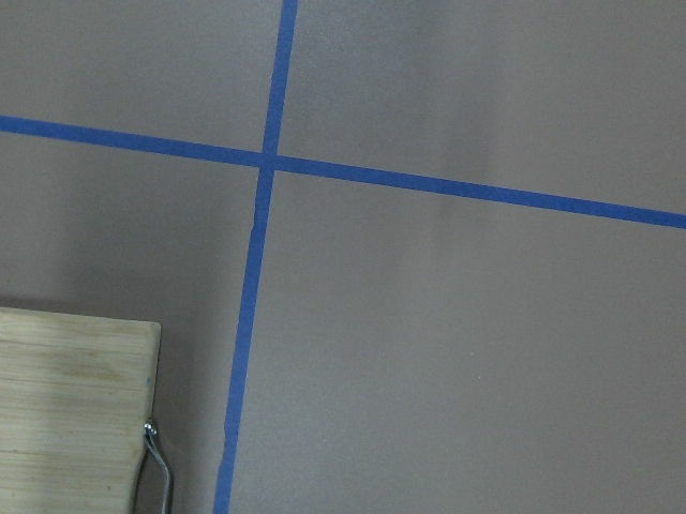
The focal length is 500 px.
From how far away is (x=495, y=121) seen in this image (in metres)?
0.350

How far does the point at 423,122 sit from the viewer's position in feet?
1.134

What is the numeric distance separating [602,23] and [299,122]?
232 millimetres

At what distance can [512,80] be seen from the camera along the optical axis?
0.352m

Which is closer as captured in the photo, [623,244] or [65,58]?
[65,58]

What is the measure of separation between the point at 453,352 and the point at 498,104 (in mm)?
178

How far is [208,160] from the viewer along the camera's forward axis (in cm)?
33.2

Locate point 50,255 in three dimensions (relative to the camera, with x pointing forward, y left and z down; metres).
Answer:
(0.322, 0.191, 0.000)

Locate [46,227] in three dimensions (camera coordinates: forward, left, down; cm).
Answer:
(32.2, 19.4, -1.8)

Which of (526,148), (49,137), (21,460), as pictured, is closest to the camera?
(21,460)

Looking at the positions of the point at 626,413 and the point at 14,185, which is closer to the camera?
the point at 14,185

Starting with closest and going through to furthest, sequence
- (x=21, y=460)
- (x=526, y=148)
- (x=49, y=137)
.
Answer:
(x=21, y=460), (x=49, y=137), (x=526, y=148)

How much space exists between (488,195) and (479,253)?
41 mm

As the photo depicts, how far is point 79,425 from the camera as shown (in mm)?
305

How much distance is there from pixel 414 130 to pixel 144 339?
8.90 inches

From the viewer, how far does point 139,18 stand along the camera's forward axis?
1.077 ft

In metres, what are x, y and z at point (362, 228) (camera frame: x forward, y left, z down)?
(0.341, -0.013, -0.018)

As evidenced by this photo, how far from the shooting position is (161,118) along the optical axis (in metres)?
0.329

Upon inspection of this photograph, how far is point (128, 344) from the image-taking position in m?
0.309

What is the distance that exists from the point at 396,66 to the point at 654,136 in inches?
7.73

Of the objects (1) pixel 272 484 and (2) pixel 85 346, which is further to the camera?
(1) pixel 272 484

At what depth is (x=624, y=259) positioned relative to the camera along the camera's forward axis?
35.8 cm

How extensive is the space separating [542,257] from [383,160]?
0.133m
